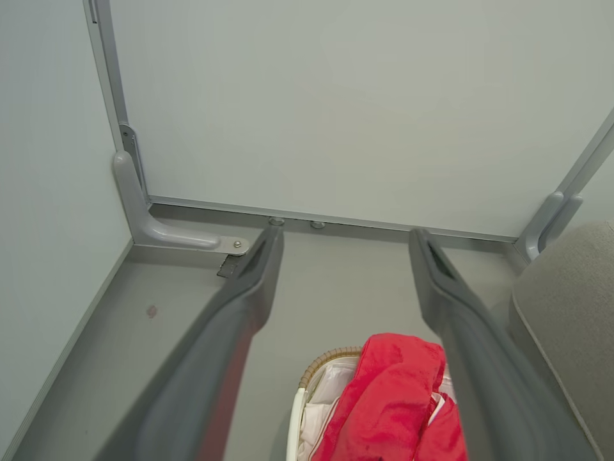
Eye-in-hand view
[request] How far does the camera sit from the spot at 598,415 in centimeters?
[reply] 38.8
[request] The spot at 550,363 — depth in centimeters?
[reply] 47.7
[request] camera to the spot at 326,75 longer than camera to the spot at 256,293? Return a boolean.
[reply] true
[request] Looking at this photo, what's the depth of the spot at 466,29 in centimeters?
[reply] 49.2
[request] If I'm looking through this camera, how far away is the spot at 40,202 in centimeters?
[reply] 36.9
